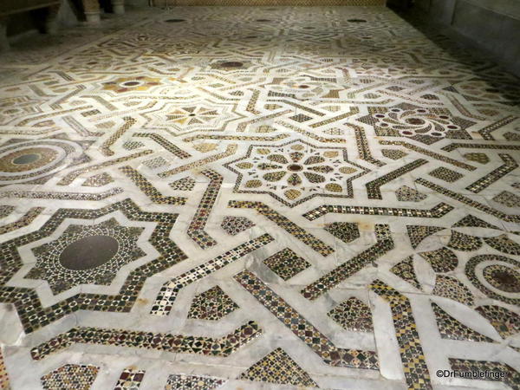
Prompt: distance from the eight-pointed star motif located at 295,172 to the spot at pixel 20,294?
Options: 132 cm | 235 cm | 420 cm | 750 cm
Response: 132 cm

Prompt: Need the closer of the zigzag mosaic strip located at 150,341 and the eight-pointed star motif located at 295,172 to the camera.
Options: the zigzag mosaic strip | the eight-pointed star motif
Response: the zigzag mosaic strip

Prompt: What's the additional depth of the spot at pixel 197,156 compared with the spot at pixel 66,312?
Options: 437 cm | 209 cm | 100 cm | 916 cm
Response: 100 cm

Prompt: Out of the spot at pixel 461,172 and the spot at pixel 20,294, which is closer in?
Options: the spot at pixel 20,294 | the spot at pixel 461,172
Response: the spot at pixel 20,294

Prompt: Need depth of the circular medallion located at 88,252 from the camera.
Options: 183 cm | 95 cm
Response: 183 cm

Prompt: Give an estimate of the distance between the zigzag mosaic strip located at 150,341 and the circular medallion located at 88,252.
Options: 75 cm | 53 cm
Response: 53 cm

